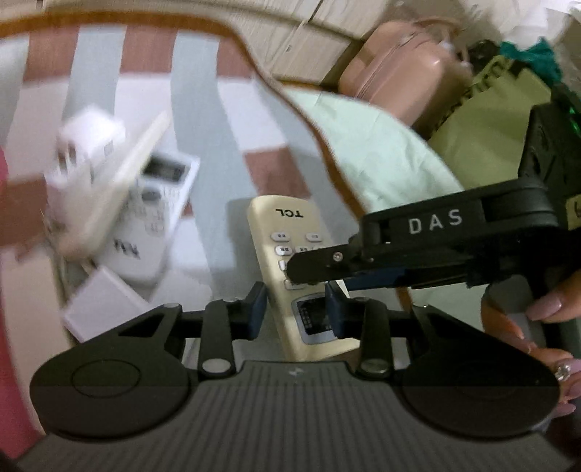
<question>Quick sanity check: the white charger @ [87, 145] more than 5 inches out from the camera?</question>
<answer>yes</answer>
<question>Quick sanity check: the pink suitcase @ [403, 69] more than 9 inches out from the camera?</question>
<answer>yes</answer>
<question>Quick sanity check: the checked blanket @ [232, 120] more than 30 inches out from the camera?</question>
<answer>no</answer>
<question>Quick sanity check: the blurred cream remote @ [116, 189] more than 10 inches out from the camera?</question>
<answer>no</answer>
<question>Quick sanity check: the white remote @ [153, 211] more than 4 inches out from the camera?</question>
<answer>yes</answer>
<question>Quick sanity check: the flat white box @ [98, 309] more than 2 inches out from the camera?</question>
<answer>yes</answer>
